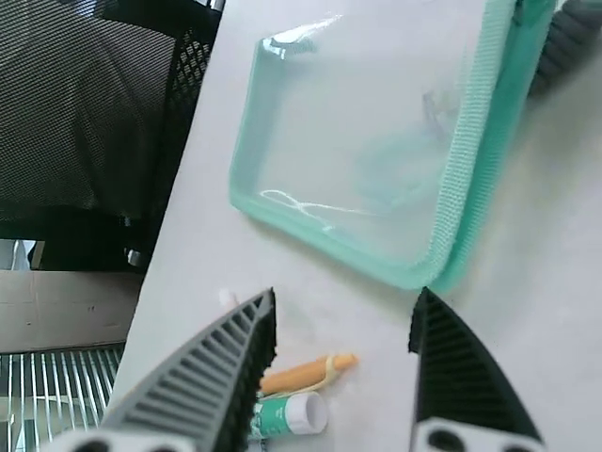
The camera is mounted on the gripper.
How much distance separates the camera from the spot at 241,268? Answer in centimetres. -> about 31.4 cm
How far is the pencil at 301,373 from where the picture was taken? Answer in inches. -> about 9.2 in
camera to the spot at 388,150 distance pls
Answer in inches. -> about 8.7 in
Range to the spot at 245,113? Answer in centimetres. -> about 33.3 cm
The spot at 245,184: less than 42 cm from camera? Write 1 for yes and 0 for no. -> 1
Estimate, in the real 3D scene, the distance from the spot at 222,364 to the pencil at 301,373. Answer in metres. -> about 0.144 m
